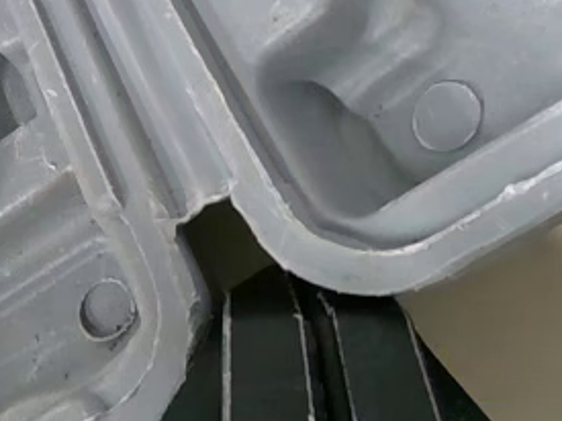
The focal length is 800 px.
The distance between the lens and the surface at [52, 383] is 0.106 m.
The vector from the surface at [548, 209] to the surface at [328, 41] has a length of 0.032 m.
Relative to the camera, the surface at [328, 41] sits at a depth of 0.089 m.
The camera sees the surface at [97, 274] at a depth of 0.107 m.
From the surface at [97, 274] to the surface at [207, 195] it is 0.032 m.
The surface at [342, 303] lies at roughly 0.083 m from the camera.
